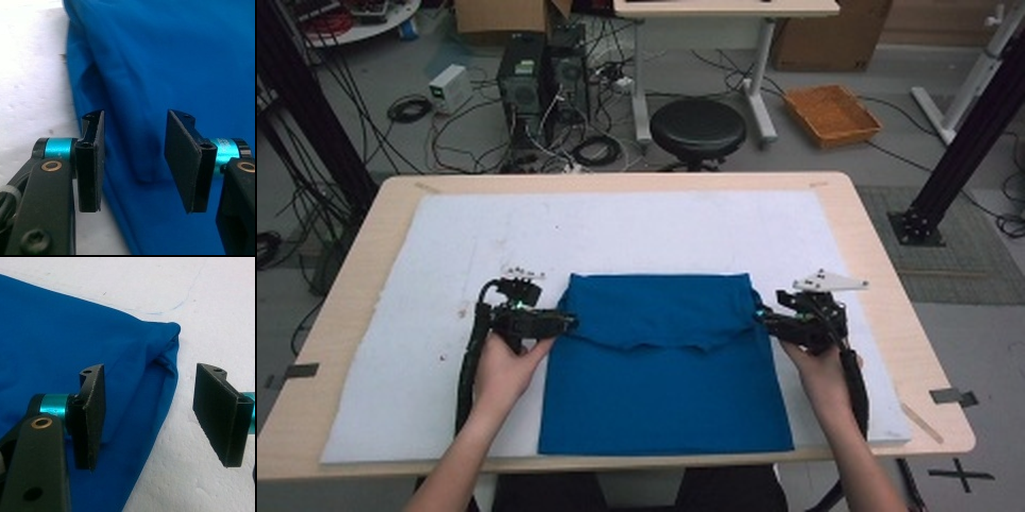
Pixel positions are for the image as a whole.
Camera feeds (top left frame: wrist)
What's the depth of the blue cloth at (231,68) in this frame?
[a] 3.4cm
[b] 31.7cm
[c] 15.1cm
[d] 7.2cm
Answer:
[c]
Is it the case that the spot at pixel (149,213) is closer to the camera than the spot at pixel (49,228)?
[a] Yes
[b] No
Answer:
[b]
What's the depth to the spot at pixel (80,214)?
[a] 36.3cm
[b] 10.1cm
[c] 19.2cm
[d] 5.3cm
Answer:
[b]
